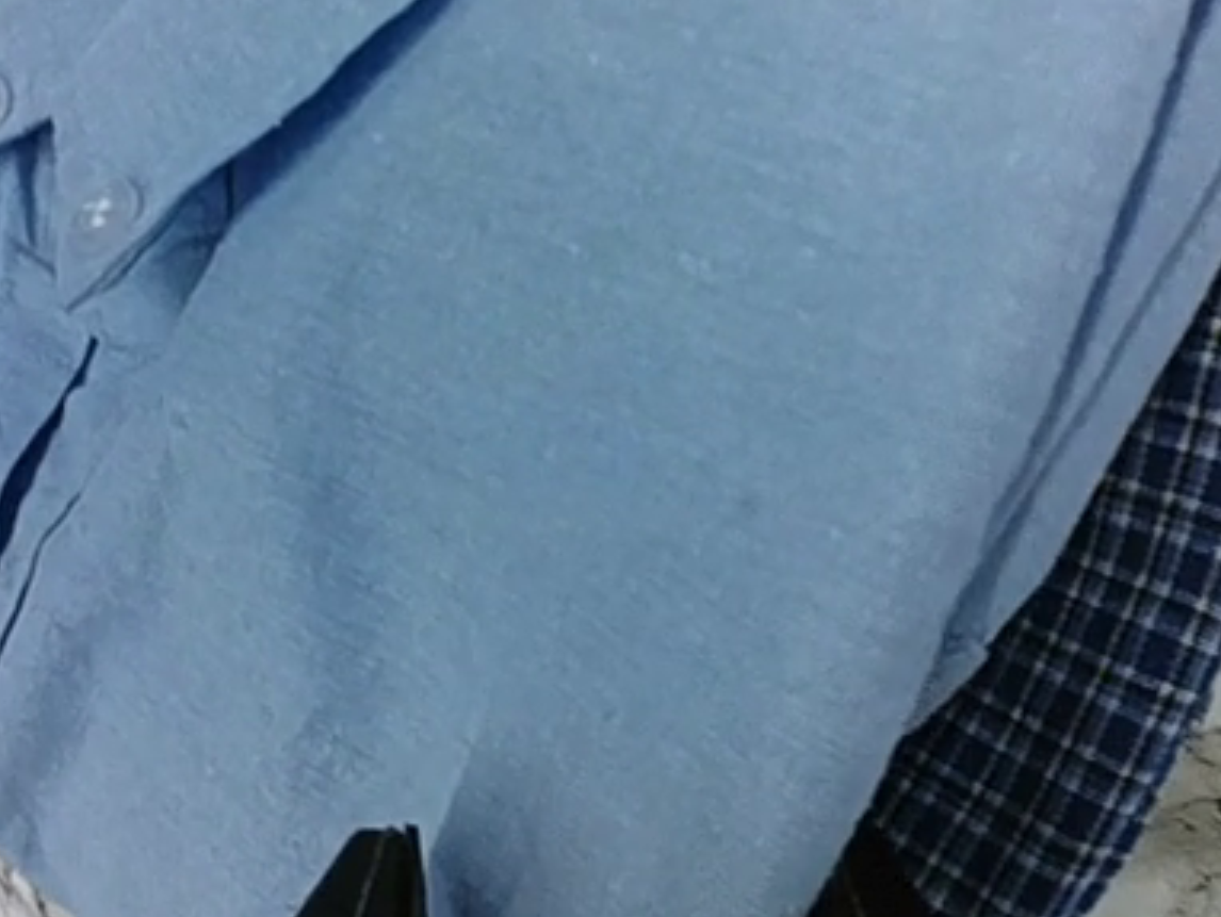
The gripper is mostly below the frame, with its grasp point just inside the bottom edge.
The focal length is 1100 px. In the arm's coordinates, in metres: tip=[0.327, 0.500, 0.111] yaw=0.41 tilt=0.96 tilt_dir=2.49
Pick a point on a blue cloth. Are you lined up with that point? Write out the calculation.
Blue cloth: at (1018, 803)
Where the gripper would land, going straight down: (573, 873)
Offset right in the picture: about 0.035 m
Offset up in the picture: about 0.003 m
Picture right, in the arm's axes = (cos(yaw), sin(yaw)) = (cos(0.41), sin(0.41)) = (0.917, 0.399)
Picture up, in the arm's axes = (-sin(yaw), cos(yaw)) = (-0.399, 0.917)
Move = offset right * picture right + offset up * picture up = 0.035 * (0.917, 0.399) + 0.003 * (-0.399, 0.917) = (0.031, 0.017) m
Target = tip + move = (0.327, 0.500) + (0.031, 0.017) = (0.358, 0.517) m
Length of the move = sqrt(0.031^2 + 0.017^2) = 0.035 m
Lined up (within 0.02 m)? 0.035 >= 0.02, so no
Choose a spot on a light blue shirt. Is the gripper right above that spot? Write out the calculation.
Light blue shirt: at (519, 244)
Where the gripper would land, going straight down: (573, 873)
Offset right in the picture: about 0.000 m
Offset up in the picture: about 0.061 m
Picture right, in the arm's axes = (cos(yaw), sin(yaw)) = (cos(0.41), sin(0.41)) = (0.917, 0.399)
Picture up, in the arm's axes = (-sin(yaw), cos(yaw)) = (-0.399, 0.917)
Move = offset right * picture right + offset up * picture up = 0.000 * (0.917, 0.399) + 0.061 * (-0.399, 0.917) = (-0.024, 0.056) m
Target = tip + move = (0.327, 0.500) + (-0.024, 0.056) = (0.303, 0.556) m
Length of the move = sqrt((-0.024)^2 + 0.056^2) = 0.061 m
Lined up (within 0.02 m)? 0.061 >= 0.02, so no
